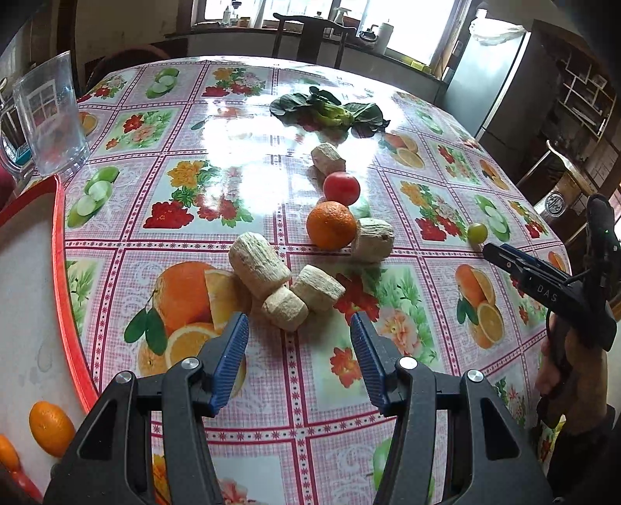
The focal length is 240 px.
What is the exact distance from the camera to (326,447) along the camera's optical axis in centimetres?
10.1

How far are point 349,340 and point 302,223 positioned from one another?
9.7 cm

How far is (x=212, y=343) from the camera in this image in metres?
0.090

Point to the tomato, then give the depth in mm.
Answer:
[342, 188], 193 mm

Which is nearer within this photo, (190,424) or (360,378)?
(190,424)

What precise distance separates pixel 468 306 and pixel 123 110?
50.2 cm

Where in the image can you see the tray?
(64, 295)

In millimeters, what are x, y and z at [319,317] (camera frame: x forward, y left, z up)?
(148, -13, -40)

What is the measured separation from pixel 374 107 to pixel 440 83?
1.610 meters

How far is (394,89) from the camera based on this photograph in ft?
1.374

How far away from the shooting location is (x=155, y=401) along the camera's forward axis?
0.060 meters

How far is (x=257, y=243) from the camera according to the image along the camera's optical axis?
13.8cm

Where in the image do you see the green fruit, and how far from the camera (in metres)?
(477, 232), 0.220 metres

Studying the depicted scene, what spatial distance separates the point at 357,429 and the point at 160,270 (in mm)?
161

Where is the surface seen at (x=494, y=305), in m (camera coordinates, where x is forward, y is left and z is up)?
(0.183, -0.205, -0.054)

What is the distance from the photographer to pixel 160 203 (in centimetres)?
17.4

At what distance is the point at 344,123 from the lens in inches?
11.16

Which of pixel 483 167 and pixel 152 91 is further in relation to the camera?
pixel 483 167

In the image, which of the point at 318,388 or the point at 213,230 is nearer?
the point at 318,388

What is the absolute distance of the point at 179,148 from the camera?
219 mm
